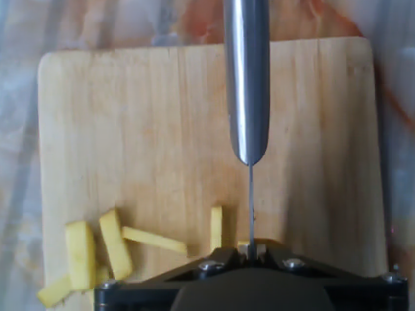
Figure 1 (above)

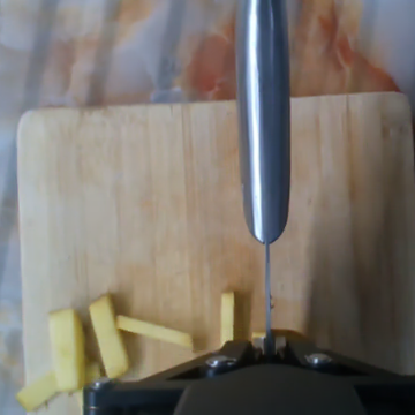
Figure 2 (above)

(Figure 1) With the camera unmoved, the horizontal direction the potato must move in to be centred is right.
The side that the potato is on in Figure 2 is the left.
